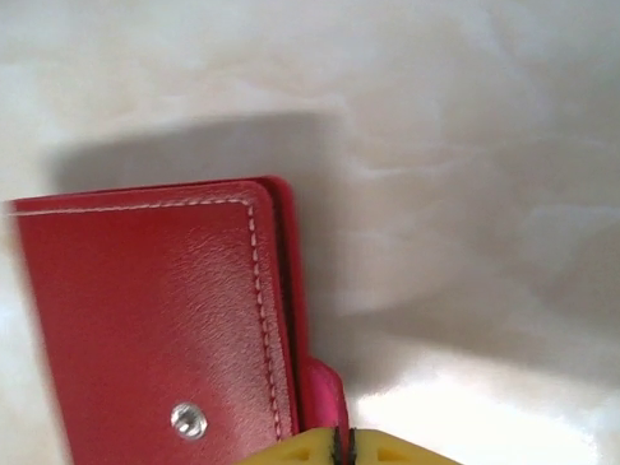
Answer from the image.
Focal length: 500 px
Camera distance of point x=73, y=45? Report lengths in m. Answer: About 0.132 m.
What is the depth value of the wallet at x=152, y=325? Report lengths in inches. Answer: About 4.4 in.
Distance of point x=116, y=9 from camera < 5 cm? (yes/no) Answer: No.
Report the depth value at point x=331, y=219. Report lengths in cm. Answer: About 11.6 cm.
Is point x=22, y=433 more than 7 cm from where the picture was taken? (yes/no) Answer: Yes.
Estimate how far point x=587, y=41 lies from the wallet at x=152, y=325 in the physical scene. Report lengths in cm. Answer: About 10.5 cm.
